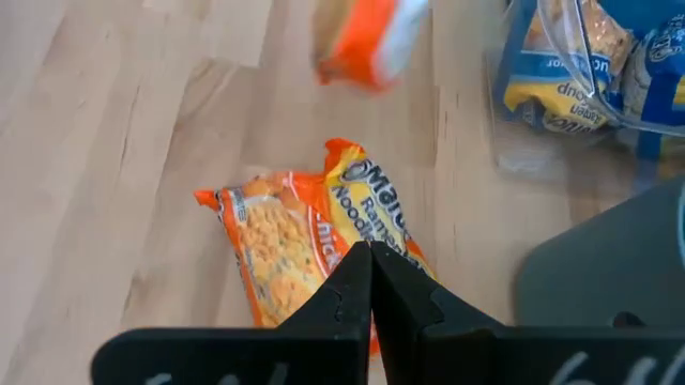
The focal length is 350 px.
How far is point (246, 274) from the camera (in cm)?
17.2
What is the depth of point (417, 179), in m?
0.254
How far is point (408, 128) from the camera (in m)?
0.267
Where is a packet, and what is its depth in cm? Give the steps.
Pixel: (295, 217)
Opposite edges: (238, 263), (398, 202)
Size in pixels = √((398 - 238)² + (263 - 202)²) = 171 px
Actual size ≈ 9.4 cm
Distance from the camera = focal length · actual size / size in pixels = 350 · 9.4 / 171 = 19.2 cm
